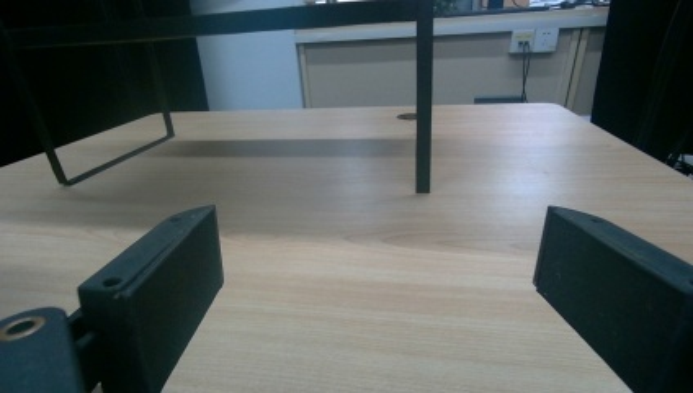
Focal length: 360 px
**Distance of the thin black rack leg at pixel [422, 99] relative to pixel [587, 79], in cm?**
~165.8 centimetres.

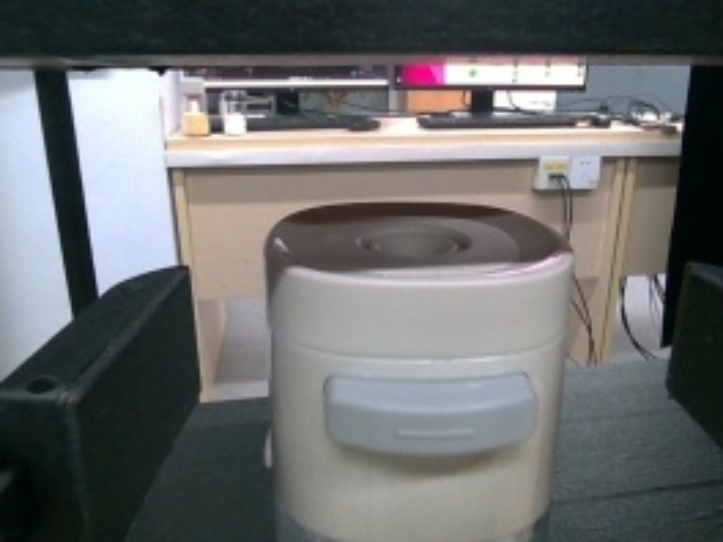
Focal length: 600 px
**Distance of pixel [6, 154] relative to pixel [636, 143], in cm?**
~159.0 centimetres.

